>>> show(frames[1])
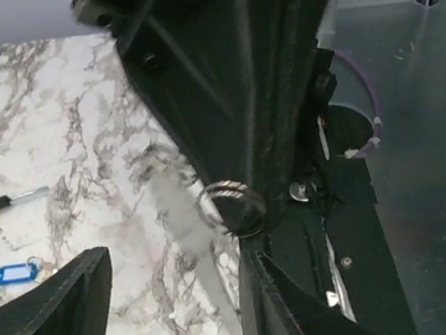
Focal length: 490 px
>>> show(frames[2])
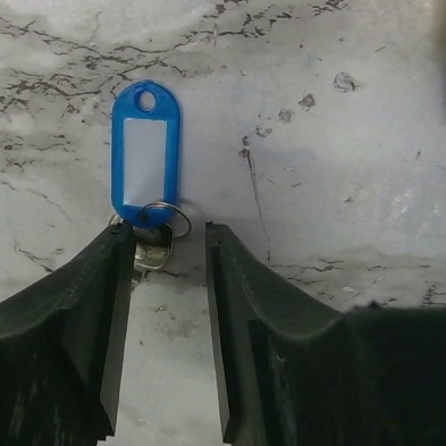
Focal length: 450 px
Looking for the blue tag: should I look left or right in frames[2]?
Left
